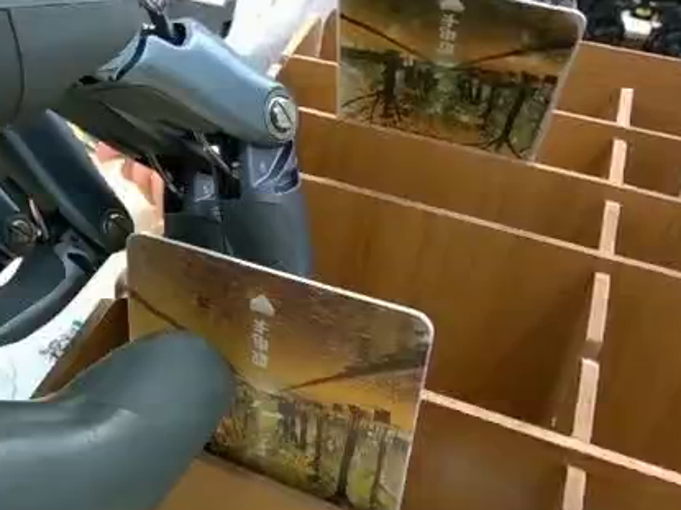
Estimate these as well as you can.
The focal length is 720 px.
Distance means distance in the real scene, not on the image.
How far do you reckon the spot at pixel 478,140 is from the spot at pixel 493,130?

Approximately 0.005 metres.

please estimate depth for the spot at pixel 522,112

Approximately 0.184 metres.

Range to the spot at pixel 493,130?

Approximately 0.192 metres.

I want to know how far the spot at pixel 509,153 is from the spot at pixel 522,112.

Approximately 0.014 metres.

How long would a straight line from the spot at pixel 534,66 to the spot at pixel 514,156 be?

Approximately 0.028 metres.

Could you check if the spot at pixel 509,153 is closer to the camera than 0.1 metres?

No.

